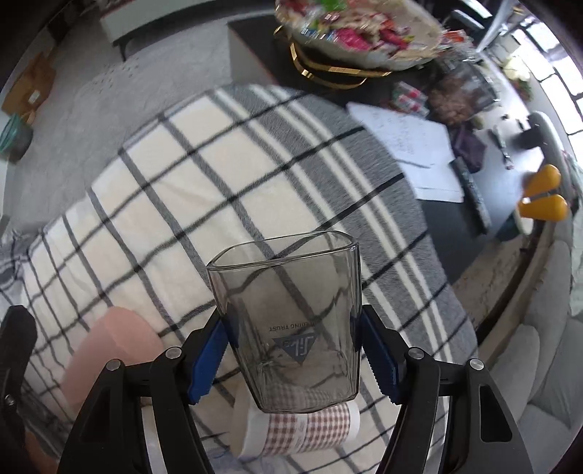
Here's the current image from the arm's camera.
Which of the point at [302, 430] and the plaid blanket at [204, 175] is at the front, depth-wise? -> point at [302, 430]
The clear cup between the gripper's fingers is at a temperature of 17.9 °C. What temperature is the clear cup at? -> 17.9 °C
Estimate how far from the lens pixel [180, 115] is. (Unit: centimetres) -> 17.2
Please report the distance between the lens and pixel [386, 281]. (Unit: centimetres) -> 19.1
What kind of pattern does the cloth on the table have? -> It has a checked pattern of dark grey lines and bands on white.
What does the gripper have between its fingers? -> A clear, smoky-looking cup
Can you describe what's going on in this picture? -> A gripper with black and blue fingers is positioned around a clear, smoky-looking cup above a table covered with a white and grey checked cloth. A pinkish rounded object and a white and red item lie on the cloth nearby. In the background there is a dark surface with a basket, some papers and a pen-like object, beside a grey sofa.
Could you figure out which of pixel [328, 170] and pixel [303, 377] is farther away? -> pixel [328, 170]
